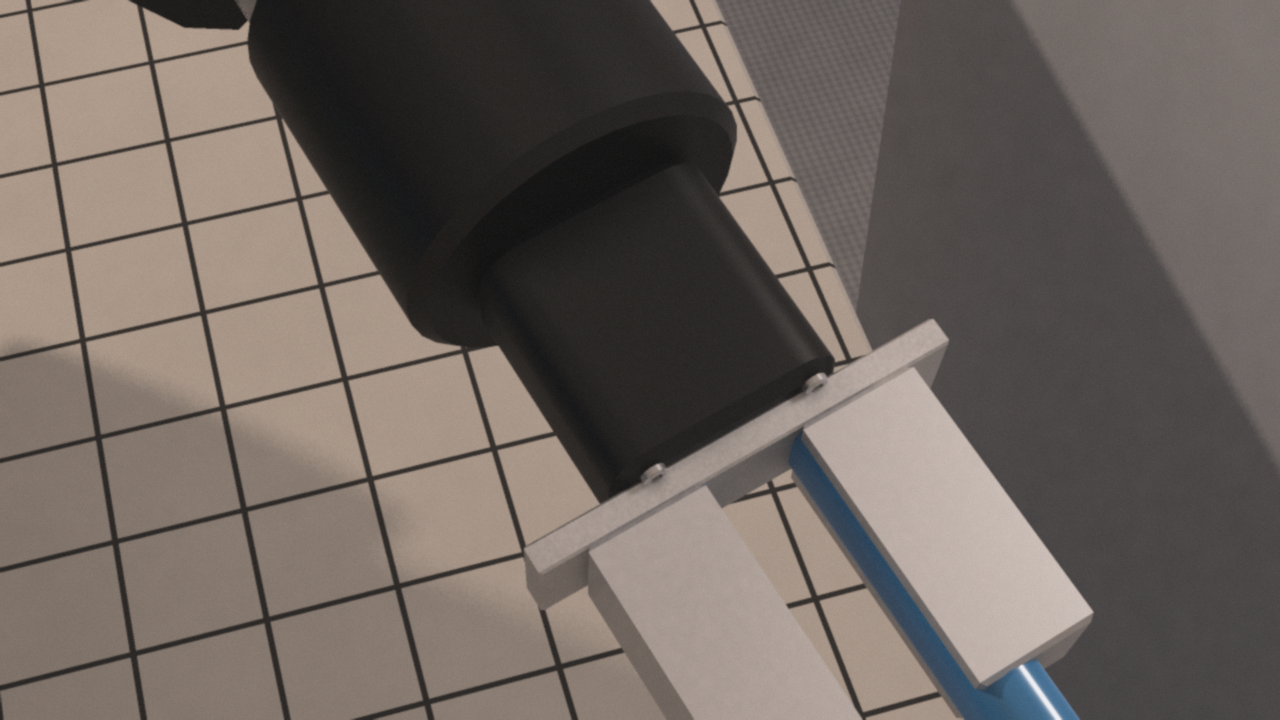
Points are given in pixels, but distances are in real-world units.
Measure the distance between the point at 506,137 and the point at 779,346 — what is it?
0.200 ft

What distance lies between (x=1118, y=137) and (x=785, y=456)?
24.45 inches

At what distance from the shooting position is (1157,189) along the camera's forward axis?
90.8cm

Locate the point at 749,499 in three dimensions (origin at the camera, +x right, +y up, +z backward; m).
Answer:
(0.033, -0.042, -0.590)

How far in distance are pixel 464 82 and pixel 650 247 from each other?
4.5 cm

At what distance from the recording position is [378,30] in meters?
0.36

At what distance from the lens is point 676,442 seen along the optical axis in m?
0.34

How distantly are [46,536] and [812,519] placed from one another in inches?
8.95

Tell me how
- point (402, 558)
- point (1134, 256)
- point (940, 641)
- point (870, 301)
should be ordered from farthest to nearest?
point (870, 301) → point (1134, 256) → point (402, 558) → point (940, 641)

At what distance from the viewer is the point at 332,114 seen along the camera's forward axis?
1.204ft

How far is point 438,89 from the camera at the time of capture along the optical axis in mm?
353

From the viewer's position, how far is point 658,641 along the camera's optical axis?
33.3cm

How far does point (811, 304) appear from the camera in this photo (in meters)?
0.63

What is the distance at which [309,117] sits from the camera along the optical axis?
1.227ft

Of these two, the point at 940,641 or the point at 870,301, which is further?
the point at 870,301

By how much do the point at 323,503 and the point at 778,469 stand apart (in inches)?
10.06

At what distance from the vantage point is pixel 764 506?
589 millimetres

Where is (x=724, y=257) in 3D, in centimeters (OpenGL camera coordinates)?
(1.5, 1.9, -36.0)

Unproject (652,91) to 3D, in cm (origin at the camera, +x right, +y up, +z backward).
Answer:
(0.2, 4.8, -35.4)

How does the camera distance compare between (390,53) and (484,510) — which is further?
(484,510)

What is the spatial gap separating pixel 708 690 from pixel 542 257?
8.5cm

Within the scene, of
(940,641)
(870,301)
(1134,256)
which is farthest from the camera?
(870,301)
